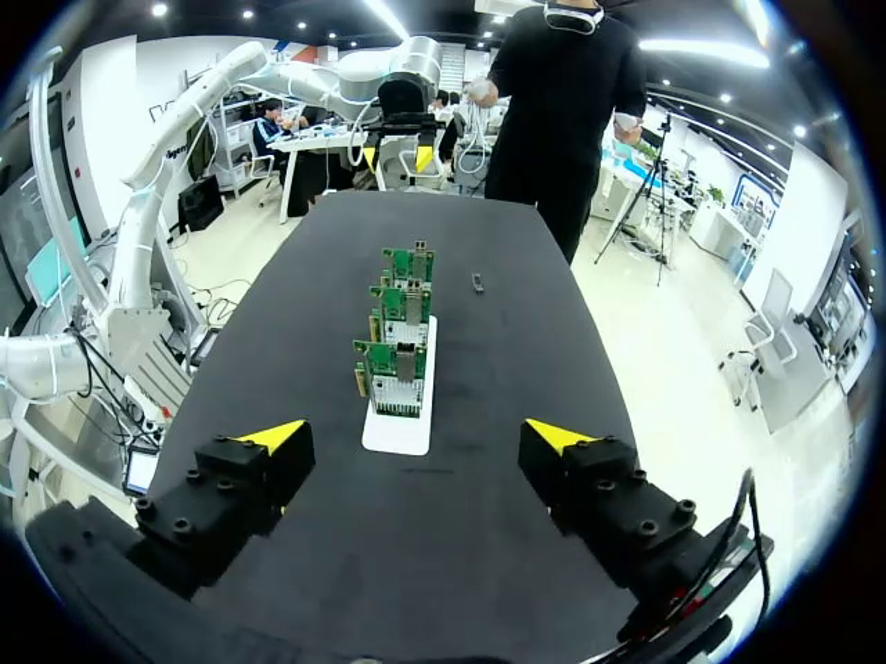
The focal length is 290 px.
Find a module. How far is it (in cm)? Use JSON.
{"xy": [389, 372], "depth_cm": 26.2}
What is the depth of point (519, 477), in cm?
29.7
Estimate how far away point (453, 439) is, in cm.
33.4
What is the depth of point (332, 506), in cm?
26.7
